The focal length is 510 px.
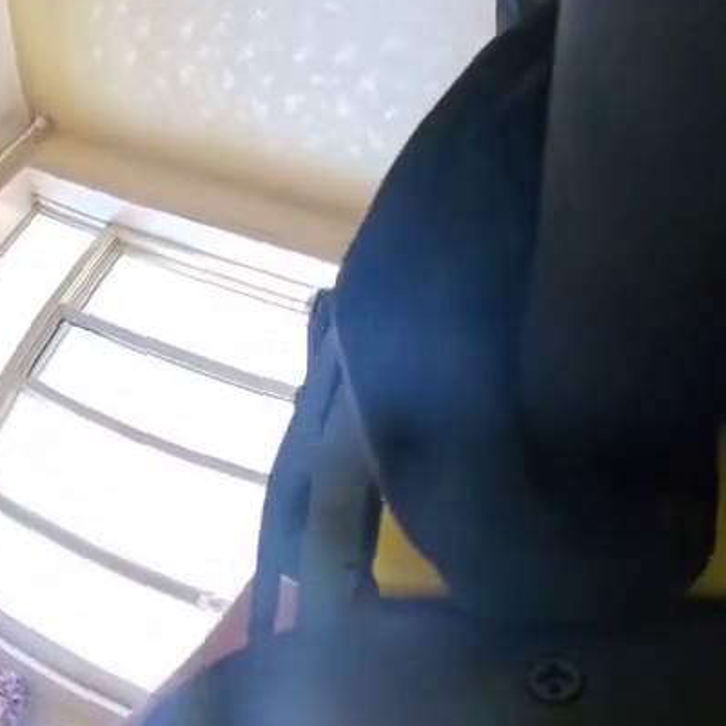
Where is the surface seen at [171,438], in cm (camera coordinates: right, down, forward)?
(-75.4, 29.6, 199.4)

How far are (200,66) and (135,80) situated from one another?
0.397 m

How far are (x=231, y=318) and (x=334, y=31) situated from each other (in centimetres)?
126.9

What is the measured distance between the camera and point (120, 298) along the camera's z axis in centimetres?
232.6

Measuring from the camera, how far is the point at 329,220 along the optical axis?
2342 mm

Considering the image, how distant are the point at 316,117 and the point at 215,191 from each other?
0.699 m

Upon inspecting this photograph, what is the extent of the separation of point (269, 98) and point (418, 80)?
65.2cm

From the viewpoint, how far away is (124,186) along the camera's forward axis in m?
2.340

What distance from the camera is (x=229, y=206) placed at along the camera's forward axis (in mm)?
2342

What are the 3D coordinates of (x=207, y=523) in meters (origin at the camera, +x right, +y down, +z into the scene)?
(-0.582, 0.573, 1.841)

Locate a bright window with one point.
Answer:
(82, 451)

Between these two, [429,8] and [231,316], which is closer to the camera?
[429,8]

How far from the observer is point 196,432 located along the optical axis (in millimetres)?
2018

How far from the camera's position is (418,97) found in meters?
1.690

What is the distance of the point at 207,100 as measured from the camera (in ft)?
6.666

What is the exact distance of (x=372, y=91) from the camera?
1745mm

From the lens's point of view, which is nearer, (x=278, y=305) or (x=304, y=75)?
(x=304, y=75)

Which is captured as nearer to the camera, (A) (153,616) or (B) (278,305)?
(A) (153,616)
